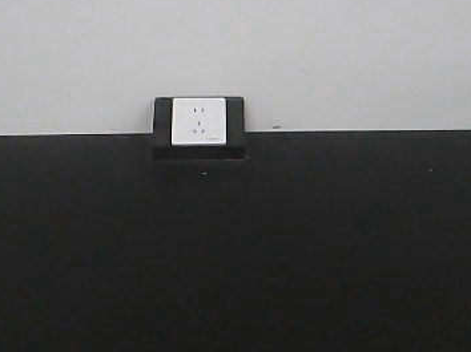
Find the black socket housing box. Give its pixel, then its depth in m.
(202, 128), 1.037 m
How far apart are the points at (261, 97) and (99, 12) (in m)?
0.295
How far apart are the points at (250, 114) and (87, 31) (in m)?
0.299
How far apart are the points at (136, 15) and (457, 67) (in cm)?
52.9
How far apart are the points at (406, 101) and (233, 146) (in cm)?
30.6
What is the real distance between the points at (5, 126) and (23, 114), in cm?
4.0
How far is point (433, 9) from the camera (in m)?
1.034
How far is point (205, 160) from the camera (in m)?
1.017
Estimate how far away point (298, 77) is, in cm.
107.6
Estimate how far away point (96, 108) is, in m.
1.080
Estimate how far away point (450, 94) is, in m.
1.096
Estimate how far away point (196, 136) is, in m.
1.028
